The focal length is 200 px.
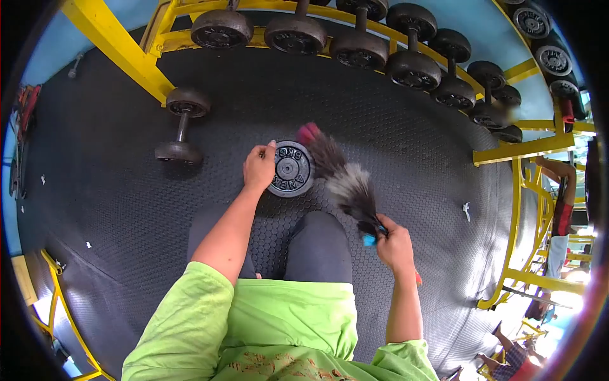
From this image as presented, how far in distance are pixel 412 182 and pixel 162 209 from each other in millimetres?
981

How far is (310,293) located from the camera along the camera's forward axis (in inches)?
14.07

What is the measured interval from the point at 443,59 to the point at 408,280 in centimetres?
69.9

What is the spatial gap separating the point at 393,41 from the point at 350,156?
0.459 metres

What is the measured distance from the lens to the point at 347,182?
0.398 metres

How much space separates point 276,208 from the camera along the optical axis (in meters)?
0.633

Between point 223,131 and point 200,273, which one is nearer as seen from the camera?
point 200,273

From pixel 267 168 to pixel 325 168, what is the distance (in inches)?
4.94

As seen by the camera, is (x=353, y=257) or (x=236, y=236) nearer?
(x=236, y=236)

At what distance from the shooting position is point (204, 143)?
0.616 metres

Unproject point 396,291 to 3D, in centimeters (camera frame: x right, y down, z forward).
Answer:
(18.4, 20.9, 31.1)

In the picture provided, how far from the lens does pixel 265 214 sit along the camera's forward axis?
0.627 meters

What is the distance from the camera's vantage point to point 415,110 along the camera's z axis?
2.440 ft

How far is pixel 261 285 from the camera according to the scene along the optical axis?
342 millimetres

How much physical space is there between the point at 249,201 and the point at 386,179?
0.544 metres

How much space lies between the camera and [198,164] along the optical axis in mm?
595

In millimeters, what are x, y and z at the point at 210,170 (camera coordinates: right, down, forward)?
(-319, -50, 618)

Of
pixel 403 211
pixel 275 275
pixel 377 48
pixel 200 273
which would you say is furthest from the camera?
pixel 403 211

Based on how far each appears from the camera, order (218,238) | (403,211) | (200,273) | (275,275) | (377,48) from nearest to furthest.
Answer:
(200,273) < (218,238) < (377,48) < (275,275) < (403,211)

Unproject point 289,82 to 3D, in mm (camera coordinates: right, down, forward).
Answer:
(-49, -375, 642)

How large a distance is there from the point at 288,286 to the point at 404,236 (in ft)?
0.812

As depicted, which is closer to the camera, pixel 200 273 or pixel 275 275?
pixel 200 273

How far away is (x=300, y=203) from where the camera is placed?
0.646 meters
